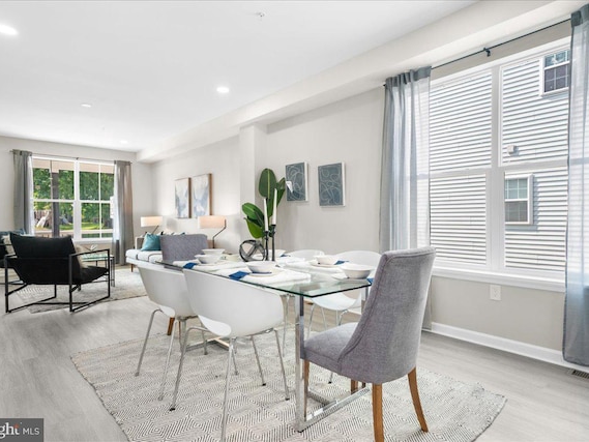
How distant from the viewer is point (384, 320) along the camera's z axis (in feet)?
4.85

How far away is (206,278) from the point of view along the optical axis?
175cm

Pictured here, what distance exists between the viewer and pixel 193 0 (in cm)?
261

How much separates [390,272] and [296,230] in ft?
11.1

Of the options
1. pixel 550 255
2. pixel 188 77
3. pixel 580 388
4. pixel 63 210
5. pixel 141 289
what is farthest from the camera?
pixel 63 210

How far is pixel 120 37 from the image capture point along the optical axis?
3.16 metres

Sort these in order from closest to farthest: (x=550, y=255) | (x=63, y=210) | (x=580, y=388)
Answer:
(x=580, y=388) < (x=550, y=255) < (x=63, y=210)

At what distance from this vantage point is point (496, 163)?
2.96 m

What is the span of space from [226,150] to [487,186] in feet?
14.7

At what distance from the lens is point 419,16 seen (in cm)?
280

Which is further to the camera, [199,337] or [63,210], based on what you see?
[63,210]

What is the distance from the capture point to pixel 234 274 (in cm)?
207

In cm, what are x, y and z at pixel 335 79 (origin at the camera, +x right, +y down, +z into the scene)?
(43, -148, 375)

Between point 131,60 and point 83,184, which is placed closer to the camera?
point 131,60

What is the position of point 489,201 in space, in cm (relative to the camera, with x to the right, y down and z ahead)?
(164, -17, 301)

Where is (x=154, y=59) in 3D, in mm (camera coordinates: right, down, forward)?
(-1374, -1591, 3592)

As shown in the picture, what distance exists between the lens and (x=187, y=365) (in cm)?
262

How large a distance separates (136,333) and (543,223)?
3.60 metres

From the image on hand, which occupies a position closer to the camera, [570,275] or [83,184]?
[570,275]

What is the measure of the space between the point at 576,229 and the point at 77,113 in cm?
608

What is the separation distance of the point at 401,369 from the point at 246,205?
3.46 meters

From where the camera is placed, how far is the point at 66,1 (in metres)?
2.62

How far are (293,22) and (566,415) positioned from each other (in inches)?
125
